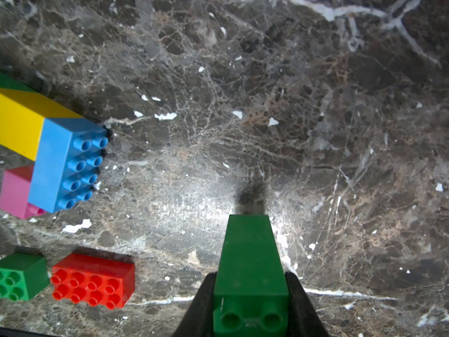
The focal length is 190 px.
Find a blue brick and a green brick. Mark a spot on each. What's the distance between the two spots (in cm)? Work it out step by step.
Blue brick: at (72, 138), depth ≈ 12.8 cm
Green brick: at (250, 287), depth ≈ 7.8 cm
Gap across the image ≈ 13.6 cm
Depth gap = 12.8 − 7.8 = 5.0 cm
Total distance = √(gap across the image² + depth gap²) = √(13.6² + 5.0²) = 14.5 cm
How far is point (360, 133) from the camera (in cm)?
15.0
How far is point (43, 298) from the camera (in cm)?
20.2
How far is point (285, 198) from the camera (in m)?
0.16
